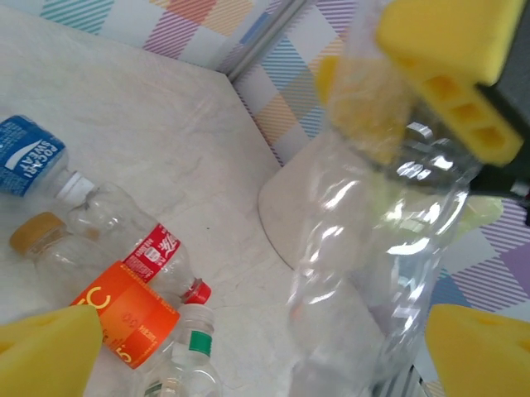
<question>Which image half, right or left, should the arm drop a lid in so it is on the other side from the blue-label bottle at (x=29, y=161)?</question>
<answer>right</answer>
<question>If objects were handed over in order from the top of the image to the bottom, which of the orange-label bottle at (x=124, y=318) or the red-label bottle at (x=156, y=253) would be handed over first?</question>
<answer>the red-label bottle</answer>
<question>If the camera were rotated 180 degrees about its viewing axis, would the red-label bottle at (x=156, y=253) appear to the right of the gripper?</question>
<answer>yes</answer>
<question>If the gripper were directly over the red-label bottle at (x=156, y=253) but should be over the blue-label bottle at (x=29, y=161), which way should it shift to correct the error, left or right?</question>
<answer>left</answer>
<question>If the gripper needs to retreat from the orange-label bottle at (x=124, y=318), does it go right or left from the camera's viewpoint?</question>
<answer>right</answer>
